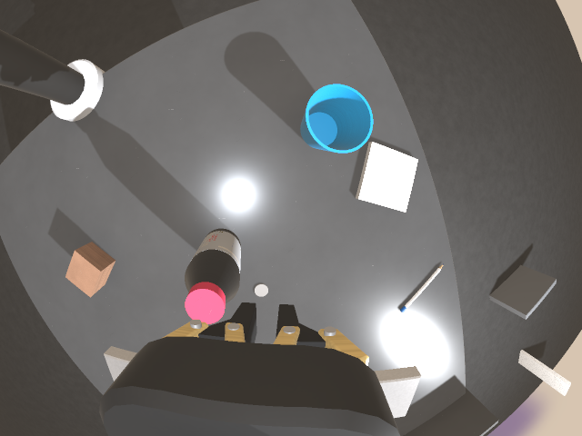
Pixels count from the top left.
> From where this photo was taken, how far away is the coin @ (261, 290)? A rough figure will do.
359 millimetres
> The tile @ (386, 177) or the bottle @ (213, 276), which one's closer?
The bottle
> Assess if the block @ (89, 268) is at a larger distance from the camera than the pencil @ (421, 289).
No
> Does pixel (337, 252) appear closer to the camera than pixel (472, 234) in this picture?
Yes
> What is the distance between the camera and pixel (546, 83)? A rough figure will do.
1393 millimetres
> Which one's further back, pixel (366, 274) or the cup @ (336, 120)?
Pixel (366, 274)
